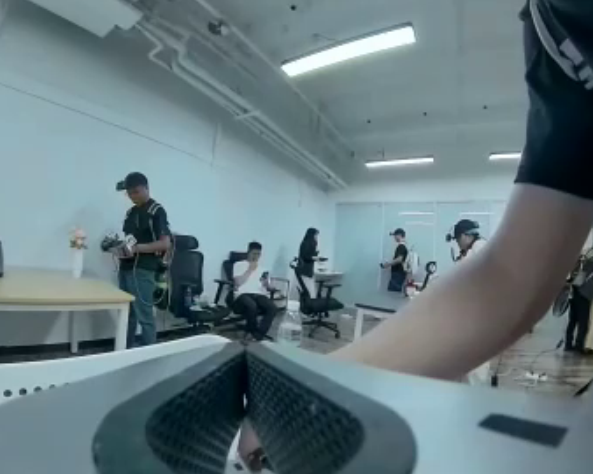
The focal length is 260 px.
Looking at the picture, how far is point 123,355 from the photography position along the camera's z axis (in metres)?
0.28

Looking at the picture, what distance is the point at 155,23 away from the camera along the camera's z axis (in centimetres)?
169.0

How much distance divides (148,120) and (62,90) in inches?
37.36

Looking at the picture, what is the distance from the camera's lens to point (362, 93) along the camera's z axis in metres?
3.94

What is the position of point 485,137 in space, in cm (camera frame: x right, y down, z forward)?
(399.8, -193.1, 491.0)

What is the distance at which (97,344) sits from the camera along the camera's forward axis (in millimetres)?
2048

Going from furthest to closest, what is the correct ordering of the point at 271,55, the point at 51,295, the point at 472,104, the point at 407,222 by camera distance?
the point at 407,222 > the point at 472,104 > the point at 271,55 > the point at 51,295

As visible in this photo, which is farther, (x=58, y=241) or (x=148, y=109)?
(x=148, y=109)

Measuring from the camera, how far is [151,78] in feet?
7.65

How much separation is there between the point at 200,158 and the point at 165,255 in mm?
1516

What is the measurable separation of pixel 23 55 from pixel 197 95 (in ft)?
6.71

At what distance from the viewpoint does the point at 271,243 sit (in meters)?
4.47

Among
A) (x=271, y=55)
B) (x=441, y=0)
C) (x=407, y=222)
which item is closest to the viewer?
(x=441, y=0)

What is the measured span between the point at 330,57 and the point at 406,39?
2.199ft

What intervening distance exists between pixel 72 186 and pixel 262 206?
110.21 inches

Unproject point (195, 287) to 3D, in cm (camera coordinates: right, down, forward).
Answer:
(-109.9, 57.5, 277.9)

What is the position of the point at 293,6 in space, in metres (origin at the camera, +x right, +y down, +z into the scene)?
(0.082, -2.452, 2.259)

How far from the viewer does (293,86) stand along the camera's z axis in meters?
2.77

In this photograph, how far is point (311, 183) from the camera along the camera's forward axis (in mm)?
5794

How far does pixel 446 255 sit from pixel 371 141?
2.77 m

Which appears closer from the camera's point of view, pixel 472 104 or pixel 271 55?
pixel 271 55

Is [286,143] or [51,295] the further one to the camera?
[286,143]

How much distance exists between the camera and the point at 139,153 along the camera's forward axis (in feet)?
7.62
